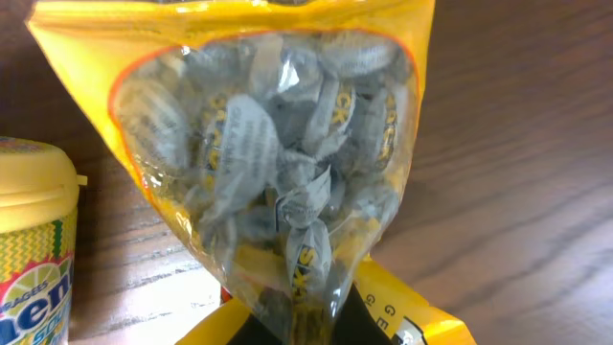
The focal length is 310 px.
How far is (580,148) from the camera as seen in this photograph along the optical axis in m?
0.144

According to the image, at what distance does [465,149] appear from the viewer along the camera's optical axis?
0.139 meters

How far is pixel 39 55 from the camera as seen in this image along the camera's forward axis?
0.388 ft

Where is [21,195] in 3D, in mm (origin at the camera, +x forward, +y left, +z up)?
(87, 80, -7)

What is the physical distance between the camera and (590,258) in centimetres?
15.2

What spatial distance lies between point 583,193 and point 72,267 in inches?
8.74

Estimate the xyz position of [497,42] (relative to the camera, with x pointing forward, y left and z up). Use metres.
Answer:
(0.134, -0.084, 0.056)

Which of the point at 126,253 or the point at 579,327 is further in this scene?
the point at 579,327

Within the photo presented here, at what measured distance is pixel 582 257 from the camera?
0.152 meters

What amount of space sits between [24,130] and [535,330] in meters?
0.249

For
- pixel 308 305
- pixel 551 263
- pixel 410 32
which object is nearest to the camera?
pixel 308 305

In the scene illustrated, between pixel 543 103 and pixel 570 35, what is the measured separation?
0.031m

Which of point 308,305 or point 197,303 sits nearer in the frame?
point 308,305

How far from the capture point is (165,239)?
13.2cm

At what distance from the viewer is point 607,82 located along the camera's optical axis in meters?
0.141

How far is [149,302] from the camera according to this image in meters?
0.135

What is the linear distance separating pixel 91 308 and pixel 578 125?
0.766ft
